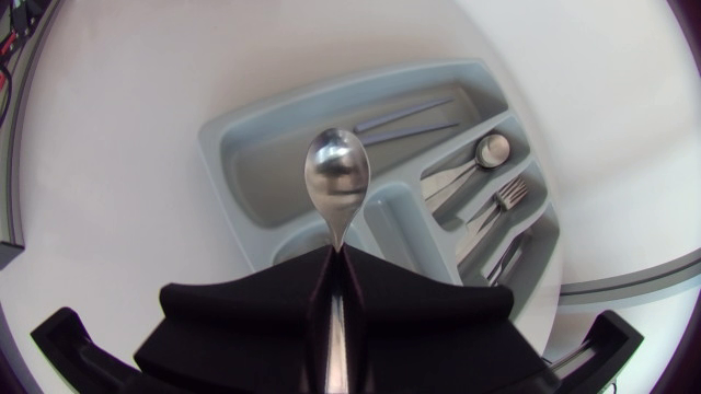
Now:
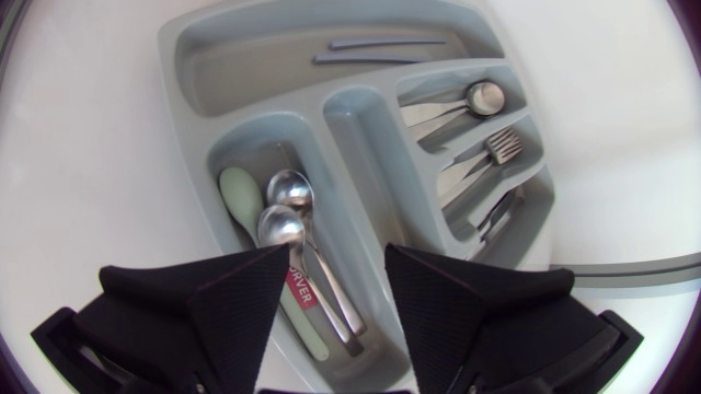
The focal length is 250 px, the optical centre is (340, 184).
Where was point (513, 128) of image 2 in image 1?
[519, 176]
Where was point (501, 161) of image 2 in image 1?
[509, 207]
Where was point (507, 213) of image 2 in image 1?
[518, 251]
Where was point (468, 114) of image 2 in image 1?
[477, 170]
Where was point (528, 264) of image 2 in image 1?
[538, 294]
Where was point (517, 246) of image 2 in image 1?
[527, 282]
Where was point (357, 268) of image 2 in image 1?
hidden
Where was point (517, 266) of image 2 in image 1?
[528, 299]
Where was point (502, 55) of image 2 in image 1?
[506, 106]
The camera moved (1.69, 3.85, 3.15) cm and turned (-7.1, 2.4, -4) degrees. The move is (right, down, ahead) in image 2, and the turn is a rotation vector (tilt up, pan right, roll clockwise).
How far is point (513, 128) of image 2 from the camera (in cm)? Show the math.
In image 1: (519, 176)
Lens distortion: too large to triangulate
Estimated depth ~ 25.9 cm
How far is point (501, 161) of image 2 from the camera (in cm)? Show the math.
In image 1: (509, 207)
Lens distortion: too large to triangulate
Estimated depth ~ 25.2 cm
